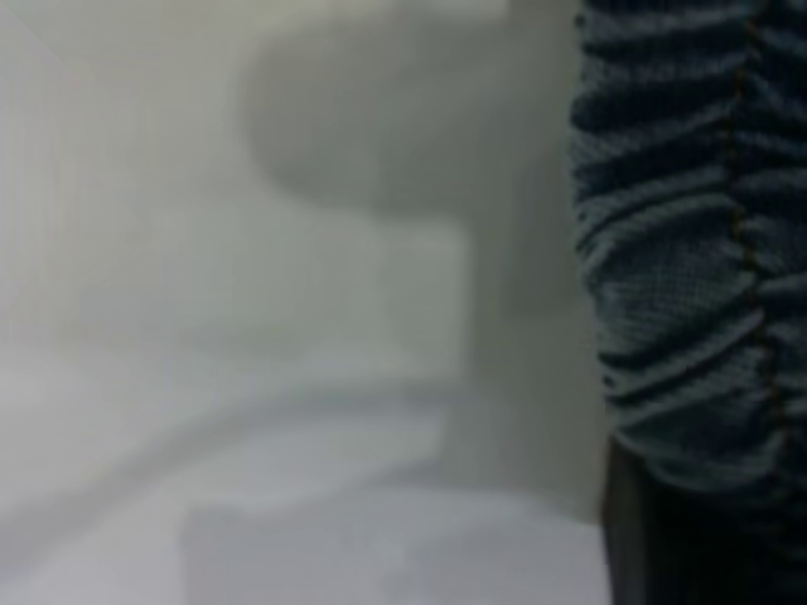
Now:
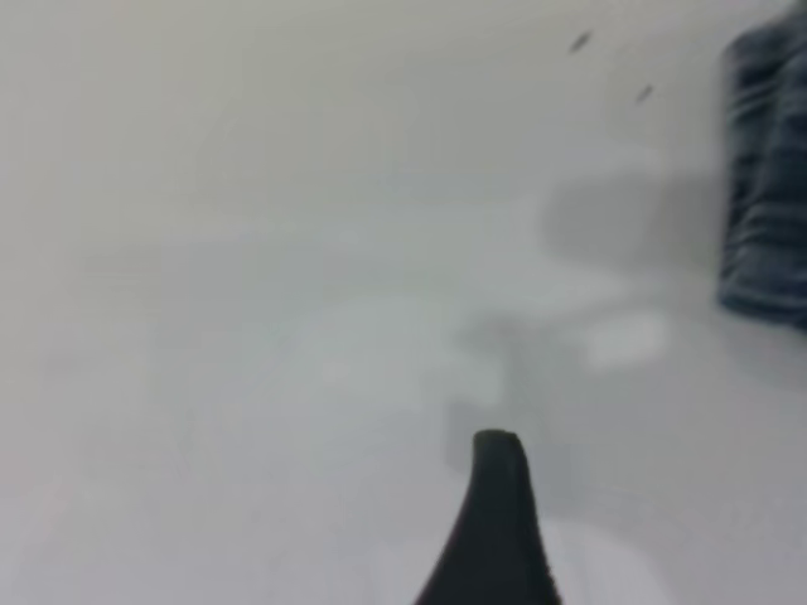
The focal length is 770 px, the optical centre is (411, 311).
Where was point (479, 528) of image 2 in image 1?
on the gripper
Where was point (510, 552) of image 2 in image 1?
on the gripper
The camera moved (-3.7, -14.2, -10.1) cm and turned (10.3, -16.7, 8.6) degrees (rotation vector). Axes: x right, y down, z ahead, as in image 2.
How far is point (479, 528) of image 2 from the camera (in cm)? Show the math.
Match in image 1: it moves with the camera, so can't triangulate
Depth by eye ~ 9.5 cm
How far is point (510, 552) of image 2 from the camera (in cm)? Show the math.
Match in image 1: it moves with the camera, so can't triangulate
Depth by eye ~ 9.0 cm
